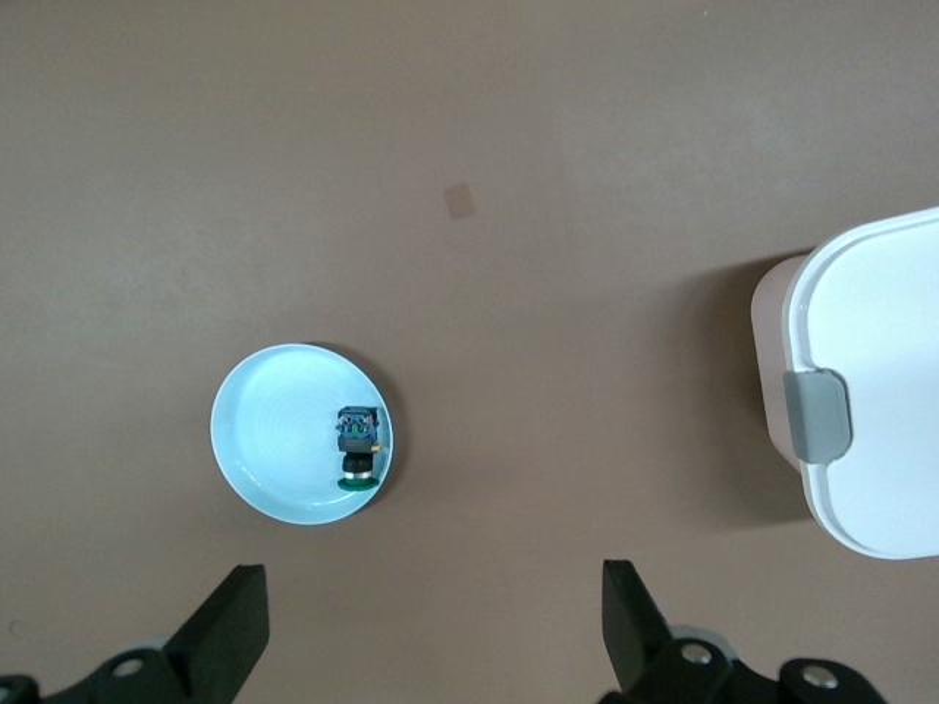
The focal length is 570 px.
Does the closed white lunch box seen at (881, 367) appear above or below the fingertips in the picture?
above
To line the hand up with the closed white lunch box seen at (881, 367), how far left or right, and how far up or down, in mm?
right 278, up 38
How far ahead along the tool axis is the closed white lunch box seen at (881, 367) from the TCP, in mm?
211
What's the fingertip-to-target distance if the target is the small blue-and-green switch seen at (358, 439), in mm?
392
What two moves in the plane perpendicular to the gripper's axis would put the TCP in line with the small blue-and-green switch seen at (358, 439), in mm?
left 100, down 48
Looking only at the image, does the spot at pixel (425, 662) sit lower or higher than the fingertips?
lower
